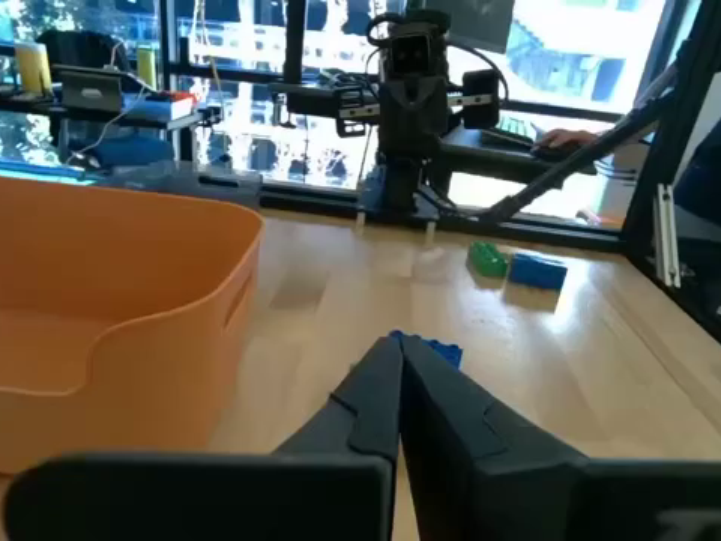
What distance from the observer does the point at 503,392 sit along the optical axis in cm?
40.0

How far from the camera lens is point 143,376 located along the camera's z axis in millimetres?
238

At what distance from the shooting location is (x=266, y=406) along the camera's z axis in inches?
13.83

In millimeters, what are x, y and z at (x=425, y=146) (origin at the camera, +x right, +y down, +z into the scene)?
(85, -161, 633)

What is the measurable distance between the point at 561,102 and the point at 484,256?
3306 millimetres

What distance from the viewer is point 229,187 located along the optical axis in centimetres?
64.5

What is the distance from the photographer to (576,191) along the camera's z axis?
2.659 ft

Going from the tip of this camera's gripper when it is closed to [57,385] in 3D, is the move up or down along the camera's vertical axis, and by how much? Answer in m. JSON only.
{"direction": "down", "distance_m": 0.062}

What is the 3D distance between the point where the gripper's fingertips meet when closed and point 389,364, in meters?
0.022

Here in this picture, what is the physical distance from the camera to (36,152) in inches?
131.25

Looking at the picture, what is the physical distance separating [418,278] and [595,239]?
338 millimetres

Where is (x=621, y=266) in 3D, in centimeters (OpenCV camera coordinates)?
(37.2, -0.5, 69.4)

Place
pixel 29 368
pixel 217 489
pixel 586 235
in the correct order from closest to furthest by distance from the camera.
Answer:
pixel 217 489 < pixel 29 368 < pixel 586 235

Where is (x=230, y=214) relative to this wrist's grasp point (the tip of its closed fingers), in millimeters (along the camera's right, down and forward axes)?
(-106, -62, 252)

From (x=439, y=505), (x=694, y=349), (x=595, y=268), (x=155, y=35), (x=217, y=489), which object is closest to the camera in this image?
(x=217, y=489)

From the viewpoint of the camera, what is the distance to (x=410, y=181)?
71.5cm

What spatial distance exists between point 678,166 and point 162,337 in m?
0.723

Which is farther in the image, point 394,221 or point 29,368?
point 394,221

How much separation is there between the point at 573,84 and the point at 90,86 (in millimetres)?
3021

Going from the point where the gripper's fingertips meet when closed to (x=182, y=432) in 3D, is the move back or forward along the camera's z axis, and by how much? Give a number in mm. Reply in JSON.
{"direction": "forward", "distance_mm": 165}

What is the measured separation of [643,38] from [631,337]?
3581 millimetres

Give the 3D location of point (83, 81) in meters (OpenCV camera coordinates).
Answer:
(-1.082, -0.736, 1.872)

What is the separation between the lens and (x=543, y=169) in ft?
3.441

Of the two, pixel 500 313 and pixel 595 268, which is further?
pixel 595 268

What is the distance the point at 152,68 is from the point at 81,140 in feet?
2.475

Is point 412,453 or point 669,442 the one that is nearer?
point 412,453

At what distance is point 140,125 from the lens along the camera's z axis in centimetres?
190.9
